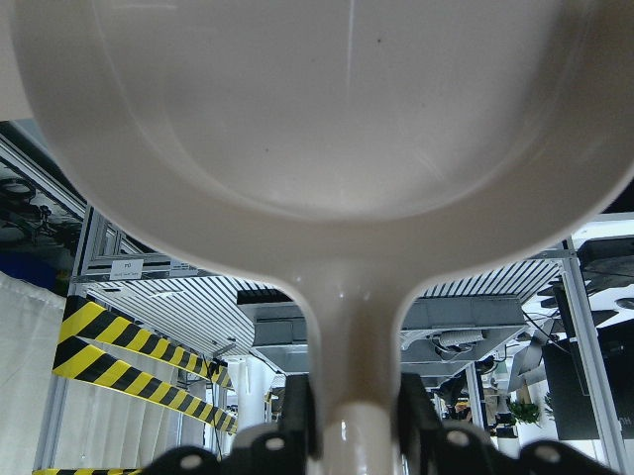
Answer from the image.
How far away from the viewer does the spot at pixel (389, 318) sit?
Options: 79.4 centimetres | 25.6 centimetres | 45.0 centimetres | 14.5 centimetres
14.5 centimetres
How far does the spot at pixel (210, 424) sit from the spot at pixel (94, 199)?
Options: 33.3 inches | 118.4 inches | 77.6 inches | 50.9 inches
77.6 inches
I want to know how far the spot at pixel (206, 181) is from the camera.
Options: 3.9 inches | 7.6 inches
7.6 inches
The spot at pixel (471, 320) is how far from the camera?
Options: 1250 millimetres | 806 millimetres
1250 millimetres
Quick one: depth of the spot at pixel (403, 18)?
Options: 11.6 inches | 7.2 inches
7.2 inches
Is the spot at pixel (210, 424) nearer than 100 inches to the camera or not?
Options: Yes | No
Yes
